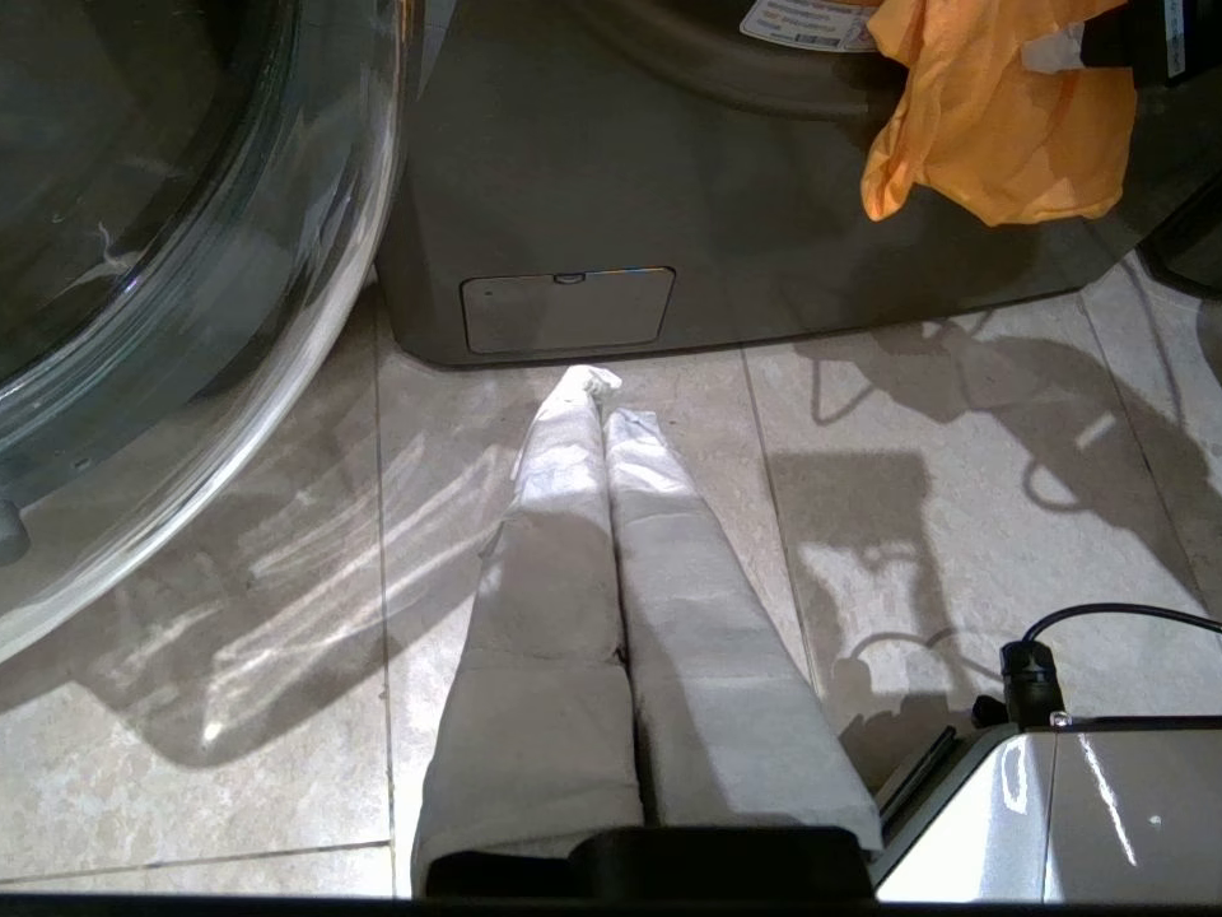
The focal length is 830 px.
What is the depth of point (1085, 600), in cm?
67.8
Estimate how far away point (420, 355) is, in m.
0.75
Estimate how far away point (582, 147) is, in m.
0.50
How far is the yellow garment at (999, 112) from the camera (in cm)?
48.3
